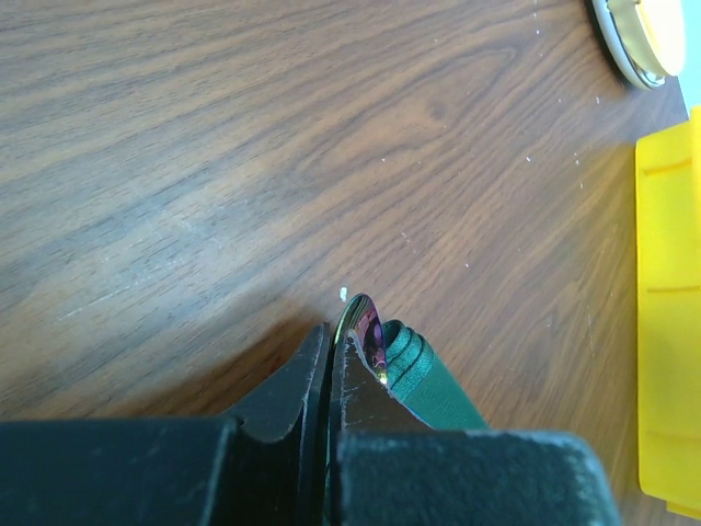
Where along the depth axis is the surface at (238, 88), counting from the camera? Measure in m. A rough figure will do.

0.16 metres

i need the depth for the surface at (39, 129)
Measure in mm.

118 millimetres

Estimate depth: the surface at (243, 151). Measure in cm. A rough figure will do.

16 centimetres

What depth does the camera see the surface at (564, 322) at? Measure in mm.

305 millimetres

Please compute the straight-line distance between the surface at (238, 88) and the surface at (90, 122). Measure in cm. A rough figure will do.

5 centimetres

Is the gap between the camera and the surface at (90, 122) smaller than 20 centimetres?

Yes

